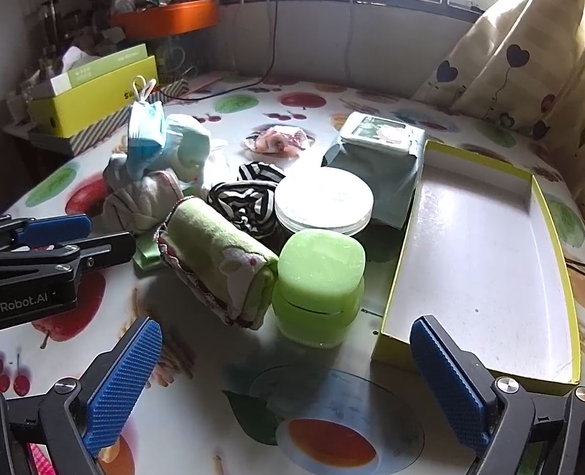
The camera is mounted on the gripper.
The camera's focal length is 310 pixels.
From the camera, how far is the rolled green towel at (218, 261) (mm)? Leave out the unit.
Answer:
191
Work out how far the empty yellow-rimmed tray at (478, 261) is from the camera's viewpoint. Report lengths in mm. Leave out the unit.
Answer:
243
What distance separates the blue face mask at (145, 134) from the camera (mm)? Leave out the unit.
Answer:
234
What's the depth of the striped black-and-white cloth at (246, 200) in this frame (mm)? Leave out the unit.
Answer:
257
